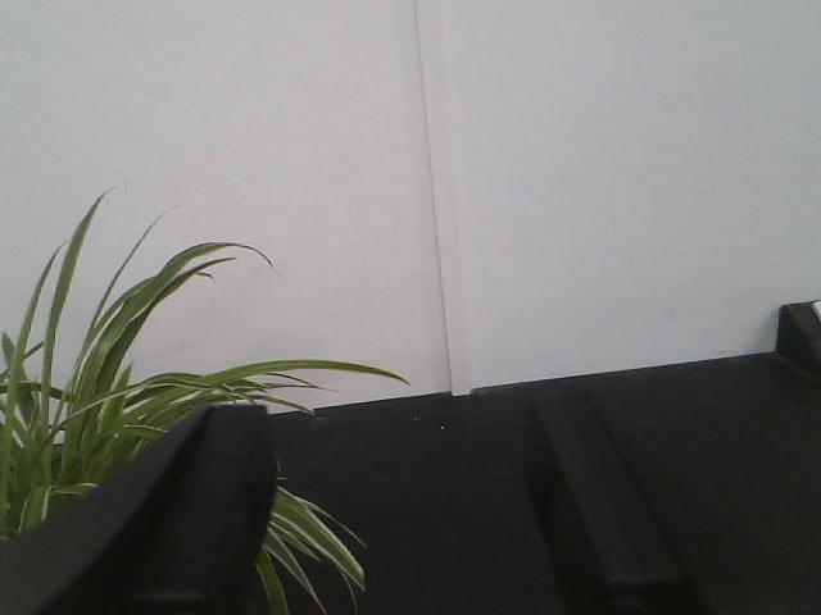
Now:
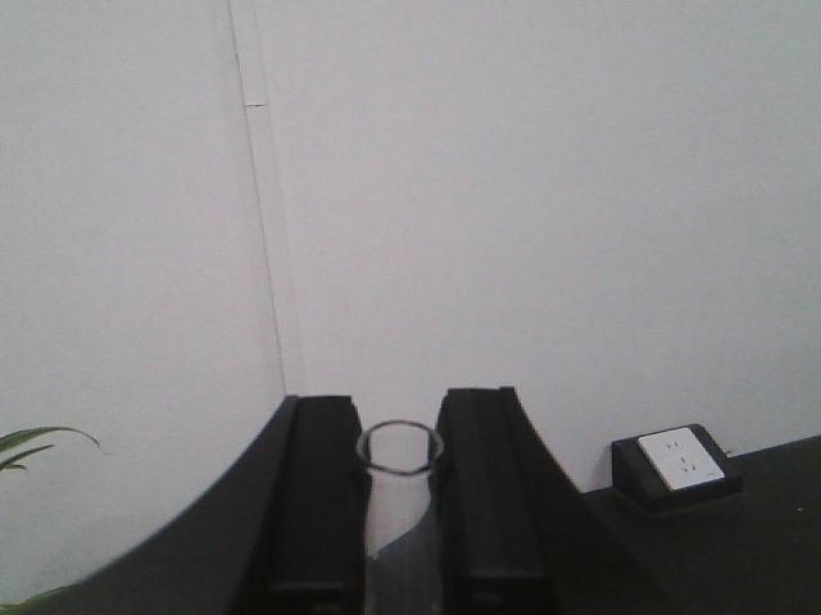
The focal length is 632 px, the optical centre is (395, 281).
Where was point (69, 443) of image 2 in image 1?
[248, 259]
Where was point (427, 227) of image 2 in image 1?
[601, 58]
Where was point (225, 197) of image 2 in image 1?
[388, 23]
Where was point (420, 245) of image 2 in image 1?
[590, 79]
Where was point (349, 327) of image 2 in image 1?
[506, 166]
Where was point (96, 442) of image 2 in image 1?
[269, 262]
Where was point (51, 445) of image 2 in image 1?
[233, 258]
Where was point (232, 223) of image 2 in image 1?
[394, 51]
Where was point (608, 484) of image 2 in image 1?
[772, 349]
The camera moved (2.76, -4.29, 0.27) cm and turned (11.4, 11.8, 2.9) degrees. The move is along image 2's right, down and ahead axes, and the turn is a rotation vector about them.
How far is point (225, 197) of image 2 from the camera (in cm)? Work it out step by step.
Match in image 1: (388, 23)
Lens distortion: small
With the camera's turn undone = (388, 23) rotated by (-11.4, -11.8, -2.9) degrees = (250, 160)
Parallax in y = 160 - 197 = -37 px
Pixels from centre = 160 - 281 = -121 px
Depth = (focal length * move down - pixels from centre * move ahead) / parallax = (632 * (-4.29) - (-121) * 0.27) / (-37) = (-2711.28 - (-32.67)) / (-37) = -2678.61 / (-37) = 72.4 cm
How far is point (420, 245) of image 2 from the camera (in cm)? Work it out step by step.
Match in image 1: (590, 79)
Lens distortion: small
With the camera's turn undone = (590, 79) rotated by (-11.4, -11.8, -2.9) degrees = (442, 211)
Parallax in y = 211 - 245 = -34 px
Pixels from centre = 211 - 281 = -70 px
Depth = (focal length * move down - pixels from centre * move ahead) / parallax = (632 * (-4.29) - (-70) * 0.27) / (-34) = (-2711.28 - (-18.9)) / (-34) = -2692.38 / (-34) = 79.2 cm
